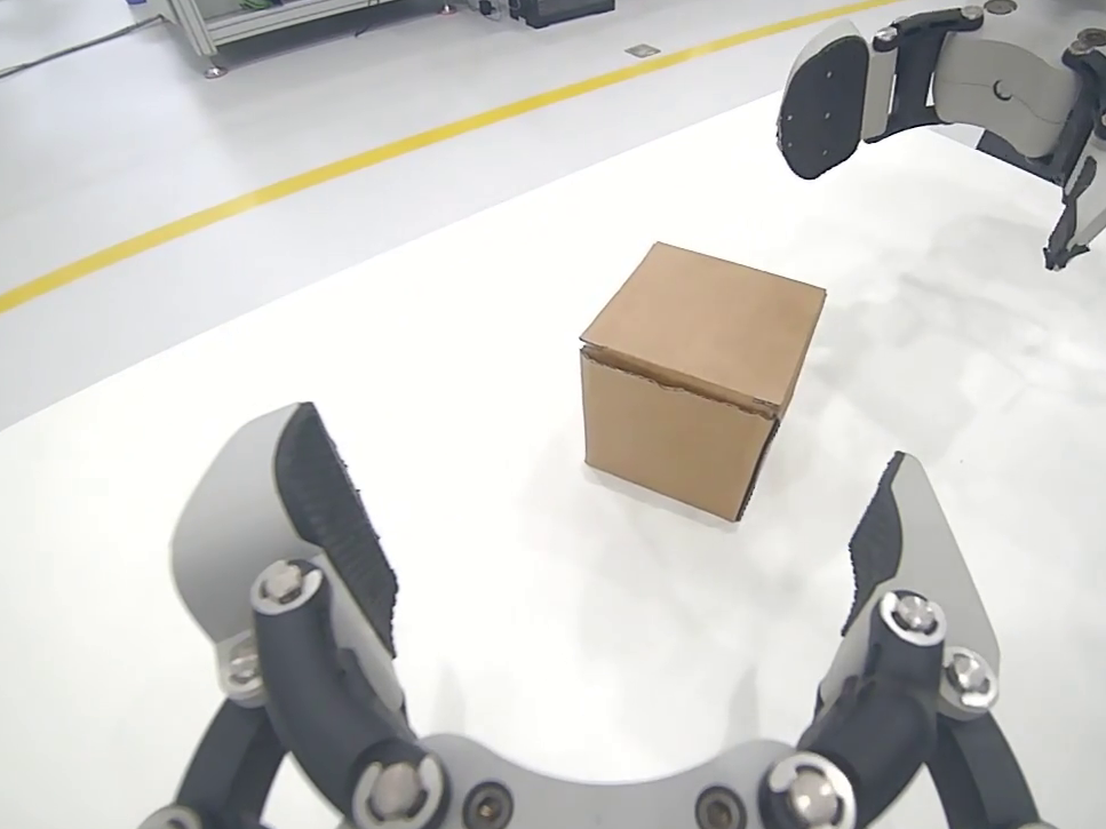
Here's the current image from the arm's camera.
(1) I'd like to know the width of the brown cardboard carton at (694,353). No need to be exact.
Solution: Just about 82 mm.
